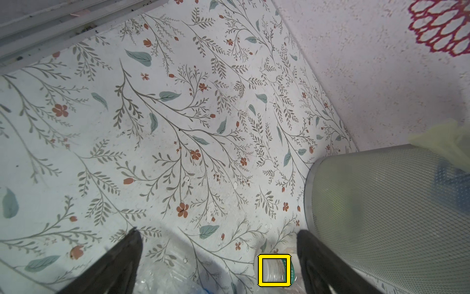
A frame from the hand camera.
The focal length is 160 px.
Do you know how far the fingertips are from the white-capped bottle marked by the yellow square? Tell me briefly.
Estimated at 208 millimetres.

